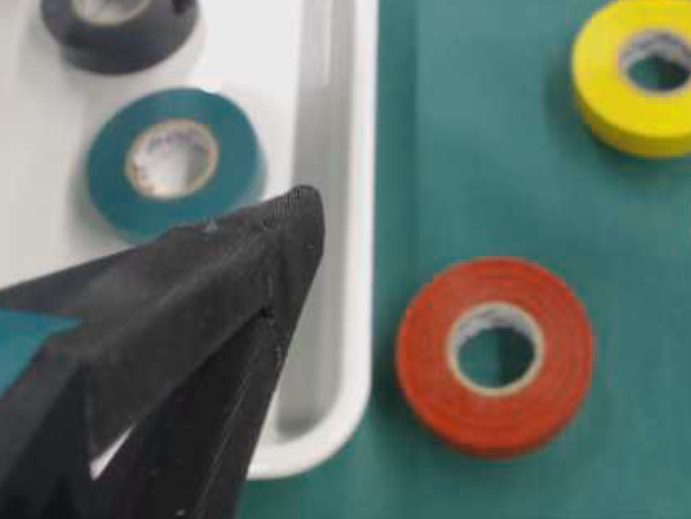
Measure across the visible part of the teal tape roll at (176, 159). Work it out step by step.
True size ~ 6.9 cm
Edge pixels: (90, 186), (253, 132)
Size in pixels = sqrt((253 - 90)**2 + (186 - 132)**2) = 172 px
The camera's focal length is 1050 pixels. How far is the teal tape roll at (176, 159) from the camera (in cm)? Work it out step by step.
Distance from the camera = focal length * true size / size in pixels = 1050 * 6.9 / 172 = 42.1 cm
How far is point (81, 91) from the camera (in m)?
0.476
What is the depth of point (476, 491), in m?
0.387
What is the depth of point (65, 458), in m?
0.090
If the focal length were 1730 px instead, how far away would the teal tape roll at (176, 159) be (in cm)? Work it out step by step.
Distance from the camera = focal length * true size / size in pixels = 1730 * 6.9 / 172 = 69.4 cm
